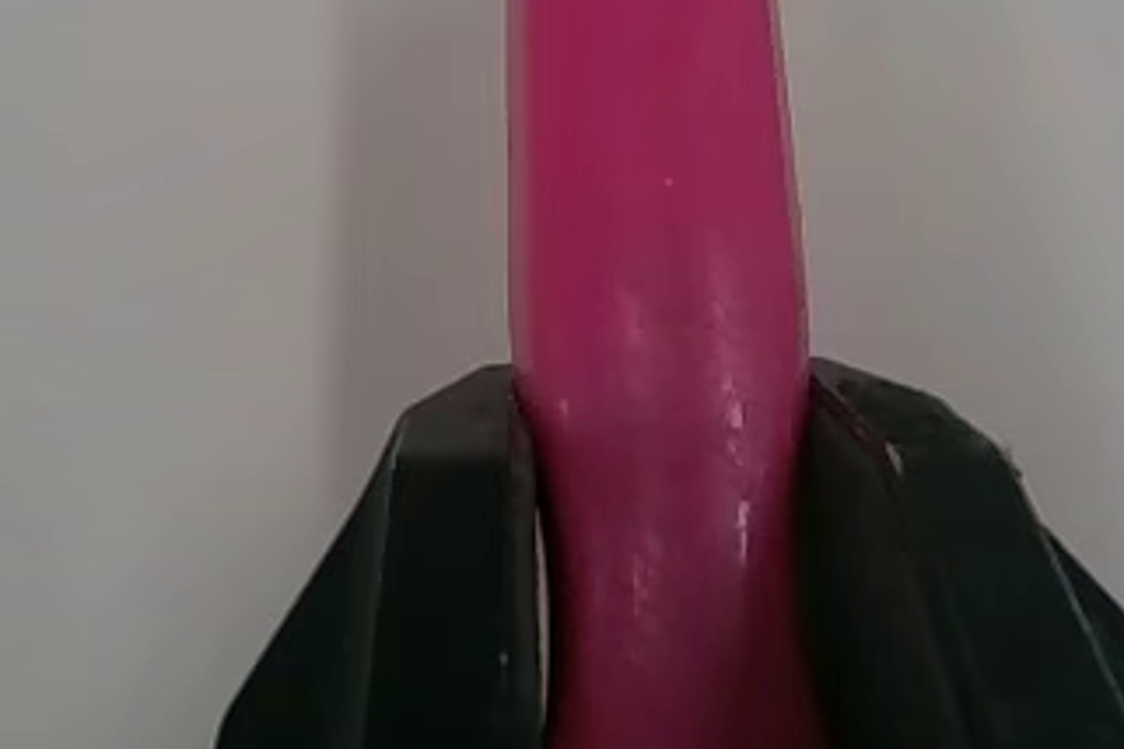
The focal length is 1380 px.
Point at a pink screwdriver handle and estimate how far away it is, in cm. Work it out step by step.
Location: (656, 218)
Opposite edges: (512, 261), (796, 249)
Span in the image = sqrt((796 - 512)^2 + (261 - 249)^2) = 284 px
Real span: about 1.9 cm
Distance = focal length * real span / span in the image = 1380 * 1.9 / 284 = 9.2 cm
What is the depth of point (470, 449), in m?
0.079
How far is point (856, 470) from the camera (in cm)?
7.9
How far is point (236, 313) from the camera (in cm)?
12.7
